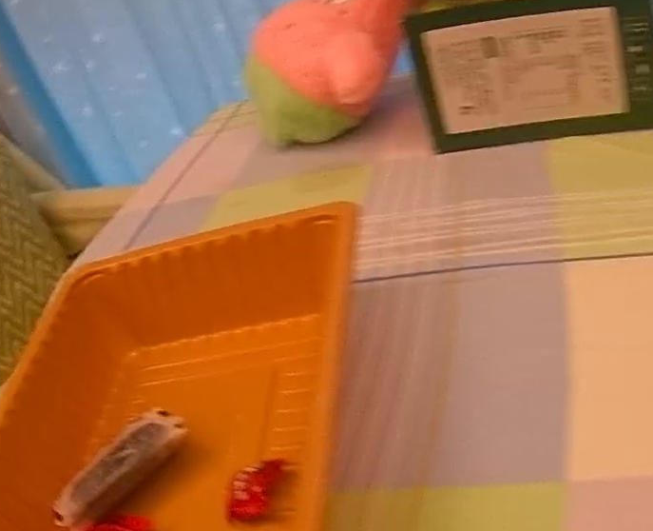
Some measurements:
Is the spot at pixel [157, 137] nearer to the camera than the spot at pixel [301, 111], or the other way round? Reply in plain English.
Between the spot at pixel [301, 111] and the spot at pixel [157, 137], the one closer to the camera is the spot at pixel [301, 111].
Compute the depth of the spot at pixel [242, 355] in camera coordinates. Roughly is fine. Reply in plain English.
The spot at pixel [242, 355] lies at roughly 46 cm from the camera.
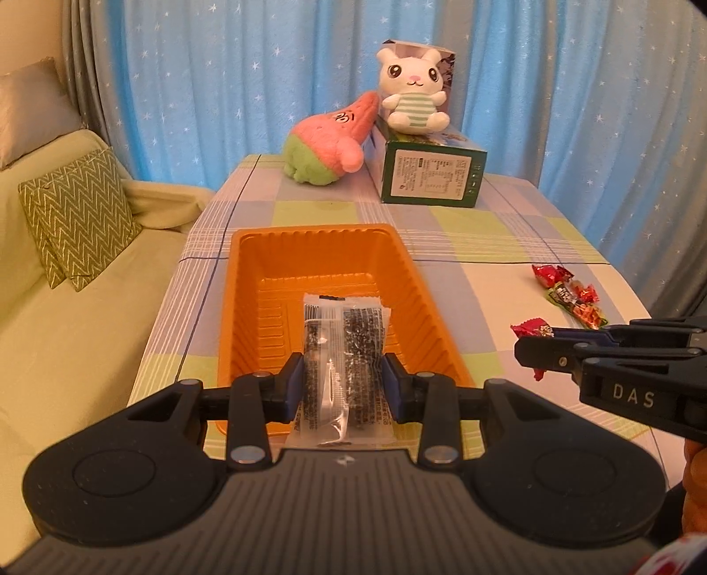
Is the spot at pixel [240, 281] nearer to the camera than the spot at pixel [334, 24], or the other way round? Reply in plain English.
Between the spot at pixel [334, 24] and the spot at pixel [240, 281], the one closer to the camera is the spot at pixel [240, 281].
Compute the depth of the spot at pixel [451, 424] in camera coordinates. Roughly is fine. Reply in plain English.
The spot at pixel [451, 424] lies at roughly 7 cm from the camera.
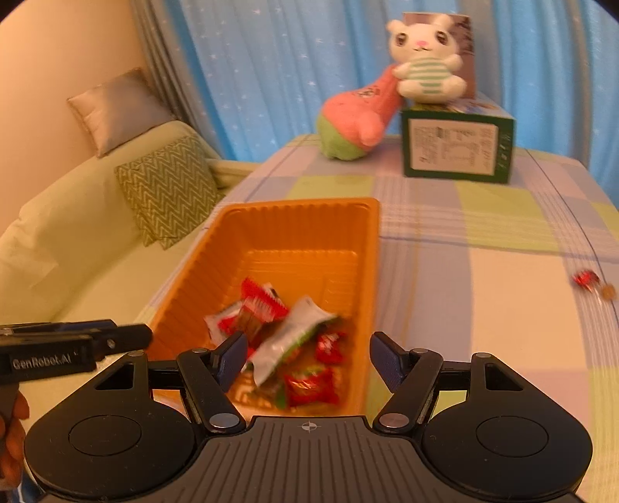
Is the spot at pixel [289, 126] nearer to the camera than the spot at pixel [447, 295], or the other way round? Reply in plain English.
Between the spot at pixel [447, 295] and the spot at pixel [289, 126], the one closer to the camera is the spot at pixel [447, 295].
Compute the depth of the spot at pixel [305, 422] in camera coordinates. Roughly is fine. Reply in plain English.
The spot at pixel [305, 422] lies at roughly 6 cm from the camera.
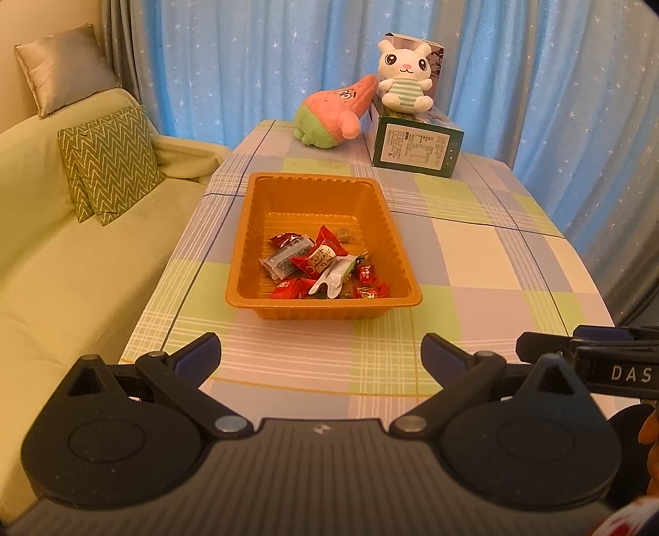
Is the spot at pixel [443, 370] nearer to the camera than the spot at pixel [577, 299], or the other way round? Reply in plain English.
Between the spot at pixel [577, 299] and the spot at pixel [443, 370], the one closer to the camera is the spot at pixel [443, 370].
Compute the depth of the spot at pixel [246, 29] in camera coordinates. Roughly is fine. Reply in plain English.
The spot at pixel [246, 29] lies at roughly 87 cm from the camera.
